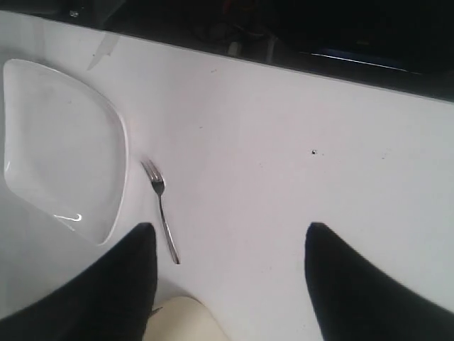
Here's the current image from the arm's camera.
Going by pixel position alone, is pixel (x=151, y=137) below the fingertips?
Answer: no
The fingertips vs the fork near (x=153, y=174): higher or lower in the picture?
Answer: lower
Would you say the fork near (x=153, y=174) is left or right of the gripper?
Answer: left
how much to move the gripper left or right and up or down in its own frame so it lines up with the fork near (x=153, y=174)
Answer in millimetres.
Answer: left 98 millimetres; down 117 millimetres
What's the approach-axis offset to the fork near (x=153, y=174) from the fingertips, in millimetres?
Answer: 328 millimetres
